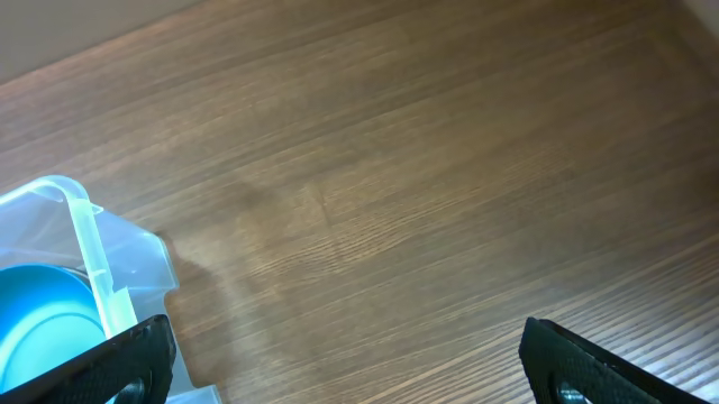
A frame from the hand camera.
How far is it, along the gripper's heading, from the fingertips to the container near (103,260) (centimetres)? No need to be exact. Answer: 14 centimetres.
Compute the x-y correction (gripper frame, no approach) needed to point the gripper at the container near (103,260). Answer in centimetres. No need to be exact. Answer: Left 18 centimetres; down 7 centimetres.
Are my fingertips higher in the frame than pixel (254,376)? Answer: Yes.
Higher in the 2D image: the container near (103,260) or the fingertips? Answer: The container near (103,260).
